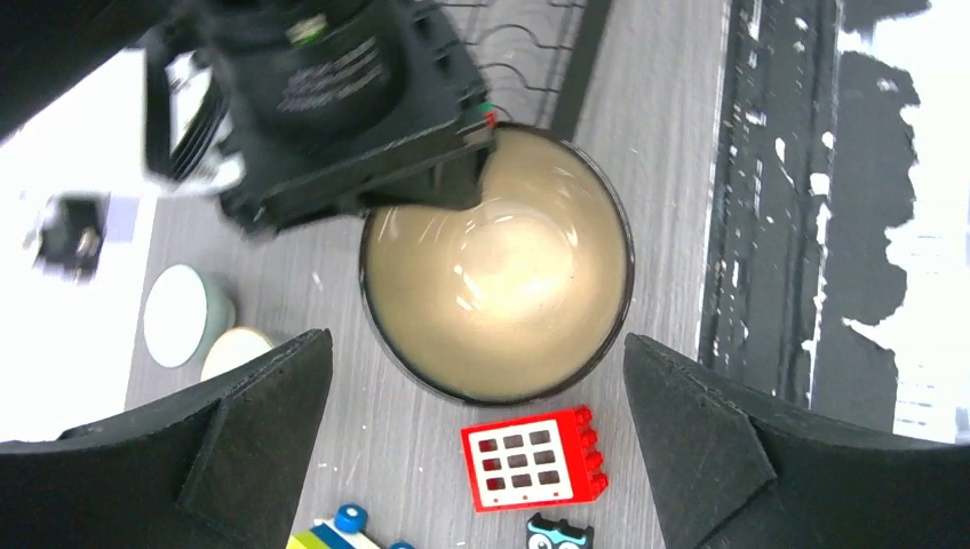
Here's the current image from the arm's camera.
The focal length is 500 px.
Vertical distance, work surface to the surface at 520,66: 0.9 in
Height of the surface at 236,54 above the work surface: 12.0 in
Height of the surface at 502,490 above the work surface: 1.2 in
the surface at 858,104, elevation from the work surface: 0.0 in
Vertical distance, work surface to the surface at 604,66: 0.0 in
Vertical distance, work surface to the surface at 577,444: 1.2 in
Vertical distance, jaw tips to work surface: 9.7 in
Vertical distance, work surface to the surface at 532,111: 0.8 in
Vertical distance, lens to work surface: 14.9 in
